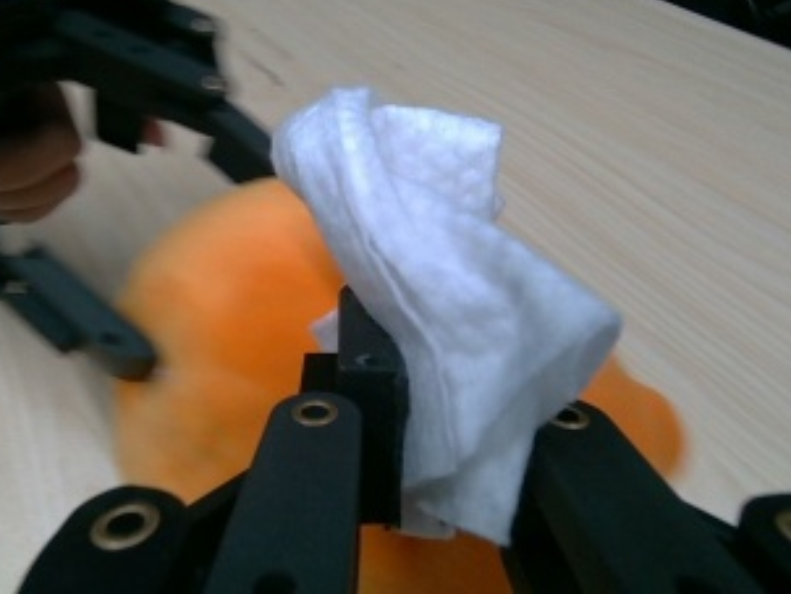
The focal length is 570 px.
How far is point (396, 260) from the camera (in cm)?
7.5
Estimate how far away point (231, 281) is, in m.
0.11
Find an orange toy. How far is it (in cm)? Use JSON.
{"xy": [234, 283], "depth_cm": 11.0}
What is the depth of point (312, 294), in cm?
10.4
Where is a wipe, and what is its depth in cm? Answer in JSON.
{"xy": [504, 333], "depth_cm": 6.9}
